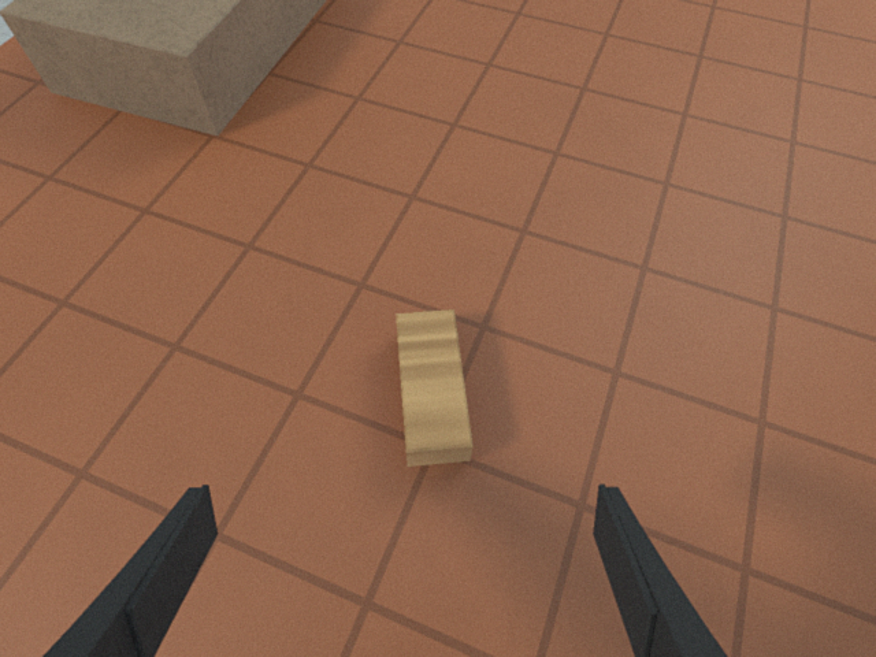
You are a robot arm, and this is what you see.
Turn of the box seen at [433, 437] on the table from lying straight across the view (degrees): 84
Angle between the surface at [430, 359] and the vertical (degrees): 90
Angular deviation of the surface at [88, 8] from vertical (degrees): 90
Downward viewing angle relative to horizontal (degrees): 59
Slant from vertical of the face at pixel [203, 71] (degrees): 0
